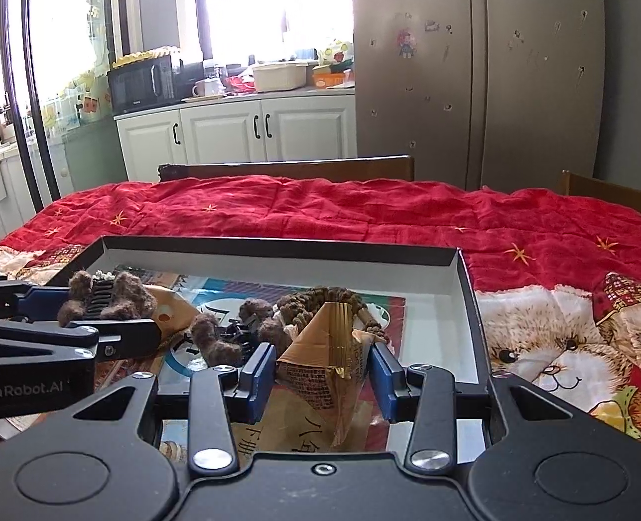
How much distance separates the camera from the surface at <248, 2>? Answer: Looks like 172.7 centimeters.
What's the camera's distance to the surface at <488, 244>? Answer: 32.0 centimeters.
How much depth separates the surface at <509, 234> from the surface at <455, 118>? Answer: Looks like 78.3 centimeters.
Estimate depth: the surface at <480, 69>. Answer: Close to 101.1 centimeters.
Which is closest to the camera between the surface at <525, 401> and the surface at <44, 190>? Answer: the surface at <525, 401>
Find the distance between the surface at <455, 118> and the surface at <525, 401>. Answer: Approximately 122.7 centimeters.
